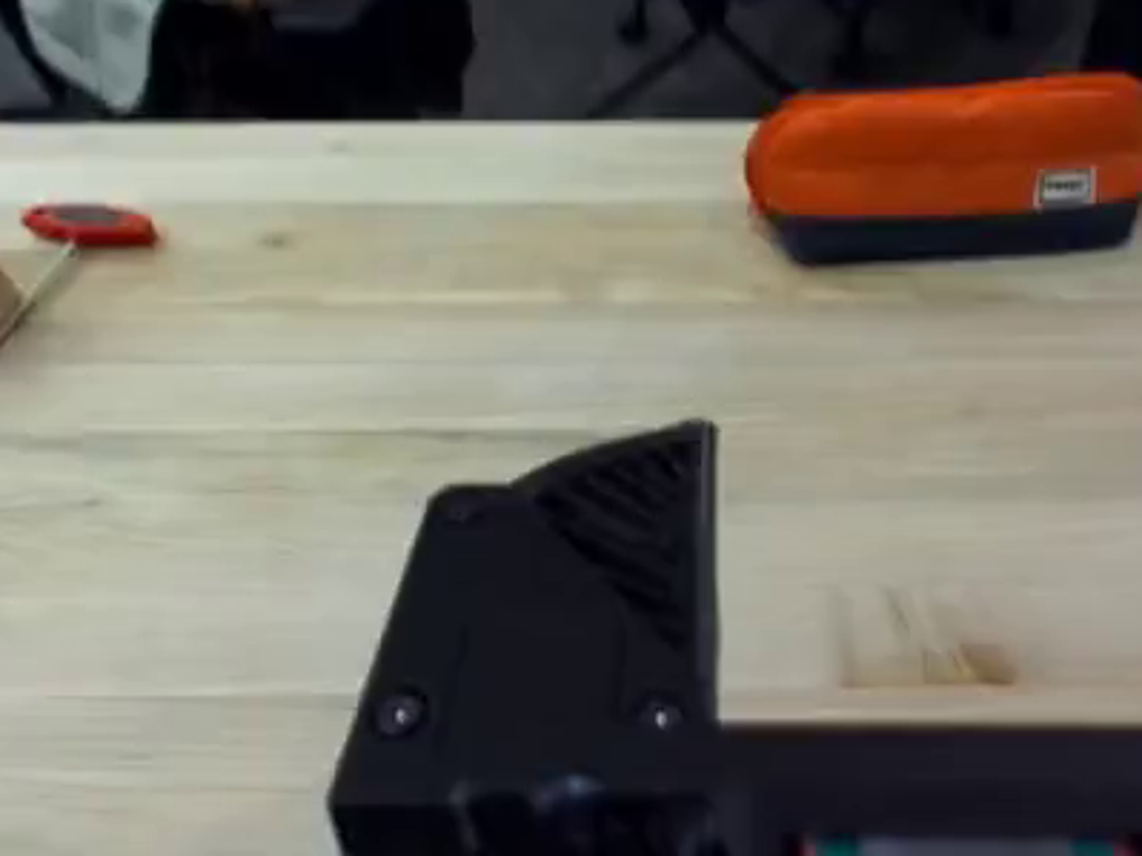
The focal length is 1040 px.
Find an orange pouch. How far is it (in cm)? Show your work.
Pixel: (957, 153)
Edge pixels: (948, 87), (961, 256)
Size in the image = sqrt((961 - 948)^2 + (256 - 87)^2) = 169 px
True size: about 9.8 cm
Depth = focal length * true size / size in the image = 1040 * 9.8 / 169 = 60.3 cm
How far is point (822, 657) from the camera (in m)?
0.44
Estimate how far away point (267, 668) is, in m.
0.43
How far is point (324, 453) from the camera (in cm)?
51.0
